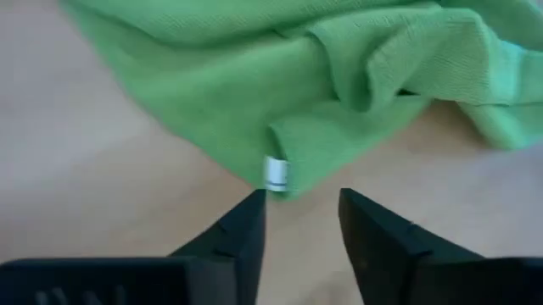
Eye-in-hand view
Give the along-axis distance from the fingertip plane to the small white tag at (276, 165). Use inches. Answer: 2.2
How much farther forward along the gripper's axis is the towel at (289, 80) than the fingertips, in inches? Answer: 2.9
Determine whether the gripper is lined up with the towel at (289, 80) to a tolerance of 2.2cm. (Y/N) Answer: N
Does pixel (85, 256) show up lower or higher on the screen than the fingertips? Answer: lower
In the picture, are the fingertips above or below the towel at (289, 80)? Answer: below
